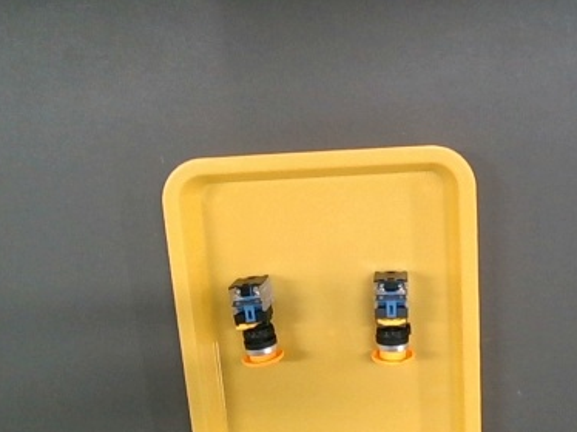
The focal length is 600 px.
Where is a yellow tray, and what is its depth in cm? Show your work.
Position in the image: (320, 429)
Edge pixels: (181, 338), (477, 323)
Apparent span = √((477 - 181)² + (338 - 323)²) = 296 px
Physical span ≈ 26.2 cm
Depth = focal length · physical span / apparent span = 600 · 26.2 / 296 = 53.1 cm
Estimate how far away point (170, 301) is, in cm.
56.1
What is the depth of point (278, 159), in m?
0.496
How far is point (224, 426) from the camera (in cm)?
57.8
